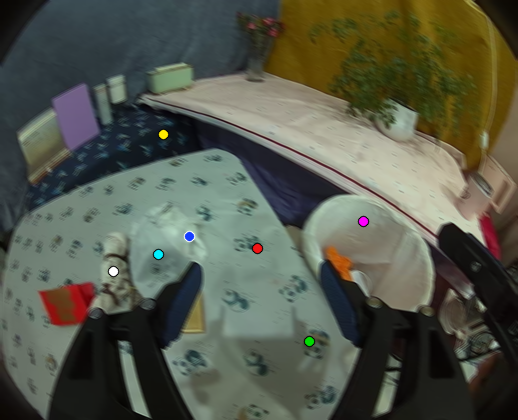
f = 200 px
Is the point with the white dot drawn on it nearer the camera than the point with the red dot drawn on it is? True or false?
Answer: True.
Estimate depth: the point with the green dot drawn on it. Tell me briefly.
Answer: That's 188 mm.
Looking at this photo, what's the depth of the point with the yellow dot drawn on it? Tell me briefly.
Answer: Looks like 629 mm.
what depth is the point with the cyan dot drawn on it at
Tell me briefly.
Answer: Maybe 208 mm.
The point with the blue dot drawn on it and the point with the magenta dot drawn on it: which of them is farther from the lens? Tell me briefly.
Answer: I'd go with the point with the magenta dot drawn on it.
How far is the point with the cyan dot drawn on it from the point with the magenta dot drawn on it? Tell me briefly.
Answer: About 378 mm.
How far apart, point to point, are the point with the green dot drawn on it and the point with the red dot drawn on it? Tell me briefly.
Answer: Around 145 mm, point to point.
